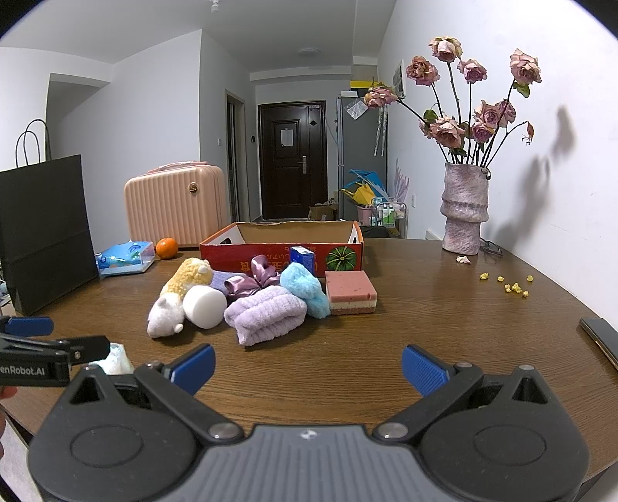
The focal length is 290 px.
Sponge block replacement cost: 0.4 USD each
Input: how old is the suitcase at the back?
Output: Can't tell its age from a photo.
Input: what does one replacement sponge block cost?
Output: One replacement sponge block costs 0.4 USD.
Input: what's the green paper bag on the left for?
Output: Can't tell its use, but it's black, not green.
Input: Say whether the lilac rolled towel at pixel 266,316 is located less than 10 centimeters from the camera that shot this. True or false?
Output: False.
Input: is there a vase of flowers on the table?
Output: Yes, on the right side.
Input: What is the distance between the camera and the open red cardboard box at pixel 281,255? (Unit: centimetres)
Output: Approx. 55.0 centimeters.
